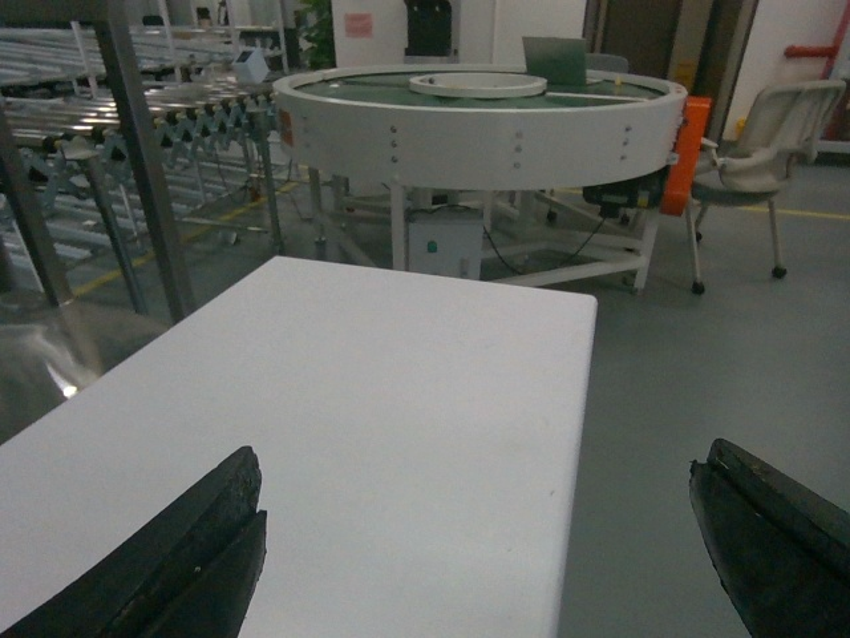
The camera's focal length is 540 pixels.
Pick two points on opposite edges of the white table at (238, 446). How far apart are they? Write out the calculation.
Physical span ≈ 50.2 cm
Endpoints: (10, 440), (578, 456)
Apparent span = √((578 - 10)² + (456 - 440)²) = 568 px
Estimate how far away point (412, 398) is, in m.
0.536
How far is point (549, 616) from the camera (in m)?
0.338
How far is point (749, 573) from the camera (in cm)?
9.0
